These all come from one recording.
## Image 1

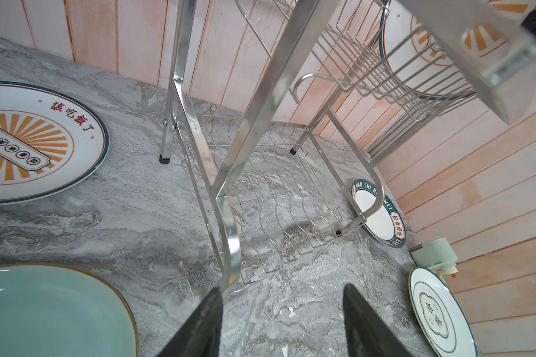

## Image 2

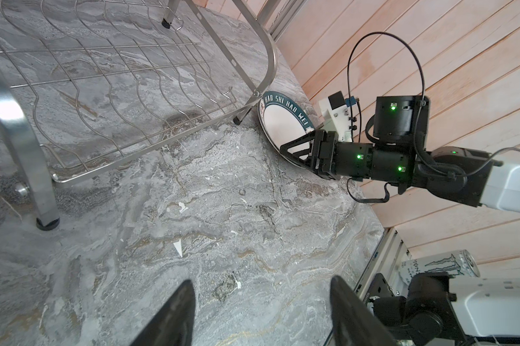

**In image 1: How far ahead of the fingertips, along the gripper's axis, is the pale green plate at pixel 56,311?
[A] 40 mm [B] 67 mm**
[B]

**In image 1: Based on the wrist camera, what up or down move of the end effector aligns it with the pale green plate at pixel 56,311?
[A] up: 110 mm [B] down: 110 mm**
[B]

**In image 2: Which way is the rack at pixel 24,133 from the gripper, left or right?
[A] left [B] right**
[A]

